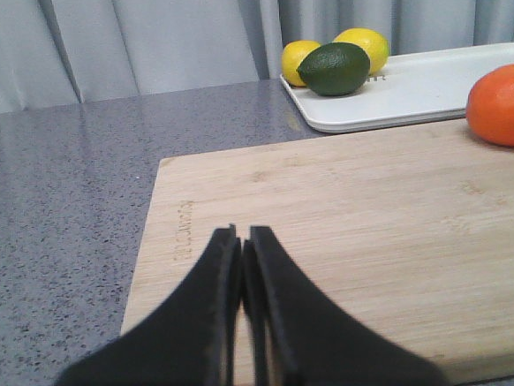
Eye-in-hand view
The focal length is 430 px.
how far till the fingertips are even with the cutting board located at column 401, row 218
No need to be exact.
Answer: 13 centimeters.
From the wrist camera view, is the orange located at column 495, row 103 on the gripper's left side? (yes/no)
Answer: No.
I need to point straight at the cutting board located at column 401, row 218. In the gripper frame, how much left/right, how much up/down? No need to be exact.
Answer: 9 centimeters to the right; 5 centimeters down.
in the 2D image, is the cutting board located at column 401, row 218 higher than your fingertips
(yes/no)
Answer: Yes.
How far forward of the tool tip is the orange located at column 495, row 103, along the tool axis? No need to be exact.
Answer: 21 centimeters.
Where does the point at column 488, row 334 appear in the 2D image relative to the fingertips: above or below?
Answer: Below.
